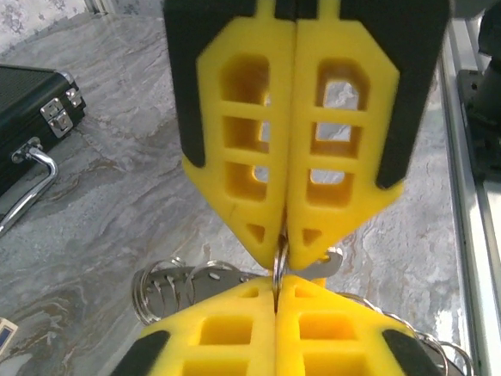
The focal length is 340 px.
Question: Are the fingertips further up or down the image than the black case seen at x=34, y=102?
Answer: Down

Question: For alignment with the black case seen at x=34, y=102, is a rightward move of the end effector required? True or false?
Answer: False

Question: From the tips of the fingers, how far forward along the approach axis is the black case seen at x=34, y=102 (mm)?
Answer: 278 mm

